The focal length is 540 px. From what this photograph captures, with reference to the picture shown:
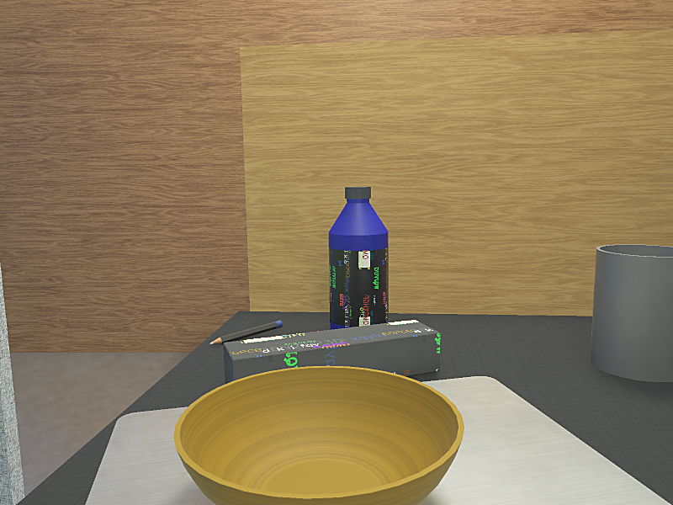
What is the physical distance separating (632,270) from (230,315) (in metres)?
2.416

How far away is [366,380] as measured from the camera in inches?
14.65

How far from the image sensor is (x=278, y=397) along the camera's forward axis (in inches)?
14.52

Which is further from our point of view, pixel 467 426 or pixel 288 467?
pixel 467 426

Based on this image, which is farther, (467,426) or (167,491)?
(467,426)

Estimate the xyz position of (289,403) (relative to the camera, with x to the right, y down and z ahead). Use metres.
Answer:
(-0.032, 0.103, 0.370)

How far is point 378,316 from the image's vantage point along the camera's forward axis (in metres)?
0.615

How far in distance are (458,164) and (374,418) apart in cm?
51.0

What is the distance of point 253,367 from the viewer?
0.441 m

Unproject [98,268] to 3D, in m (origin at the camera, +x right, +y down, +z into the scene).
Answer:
(-1.199, 0.078, 2.731)

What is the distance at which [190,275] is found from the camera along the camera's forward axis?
271.7cm

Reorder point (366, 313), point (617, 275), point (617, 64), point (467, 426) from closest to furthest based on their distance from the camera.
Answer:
point (467, 426), point (617, 275), point (366, 313), point (617, 64)

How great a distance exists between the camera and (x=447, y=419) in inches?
12.33

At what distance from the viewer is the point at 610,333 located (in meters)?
0.497

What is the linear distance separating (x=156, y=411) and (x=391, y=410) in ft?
0.633

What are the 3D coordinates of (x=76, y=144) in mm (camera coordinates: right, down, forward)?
(-1264, -526, 2645)

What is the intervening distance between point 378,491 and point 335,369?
0.150m

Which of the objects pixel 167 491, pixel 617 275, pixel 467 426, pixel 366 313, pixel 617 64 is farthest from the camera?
pixel 617 64

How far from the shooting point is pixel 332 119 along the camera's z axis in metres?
0.796

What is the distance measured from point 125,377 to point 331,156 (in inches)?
79.41

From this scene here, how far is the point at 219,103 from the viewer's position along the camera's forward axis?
258.9 centimetres

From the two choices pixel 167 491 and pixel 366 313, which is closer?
pixel 167 491

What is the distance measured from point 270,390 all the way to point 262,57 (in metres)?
0.573
